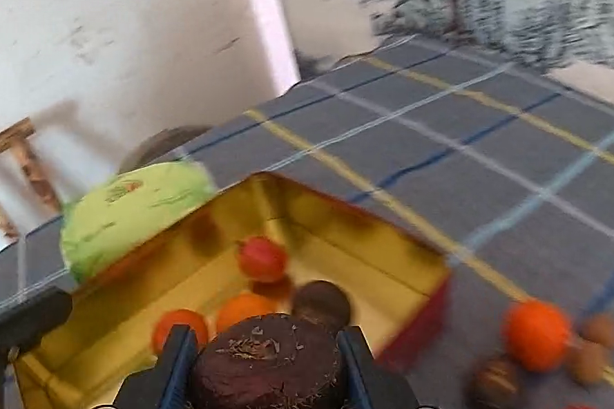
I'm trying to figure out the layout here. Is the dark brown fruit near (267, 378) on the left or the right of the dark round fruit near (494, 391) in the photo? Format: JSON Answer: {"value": "left"}
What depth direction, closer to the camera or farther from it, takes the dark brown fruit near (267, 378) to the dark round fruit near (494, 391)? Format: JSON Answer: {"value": "farther"}
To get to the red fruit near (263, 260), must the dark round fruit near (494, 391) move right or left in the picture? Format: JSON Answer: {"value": "left"}
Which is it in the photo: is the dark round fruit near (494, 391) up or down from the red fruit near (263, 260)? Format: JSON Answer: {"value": "down"}
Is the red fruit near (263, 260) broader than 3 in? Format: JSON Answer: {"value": false}
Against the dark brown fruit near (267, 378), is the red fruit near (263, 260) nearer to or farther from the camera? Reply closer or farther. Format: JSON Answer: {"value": "farther"}
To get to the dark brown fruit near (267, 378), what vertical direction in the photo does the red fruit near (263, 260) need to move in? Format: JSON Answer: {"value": "down"}
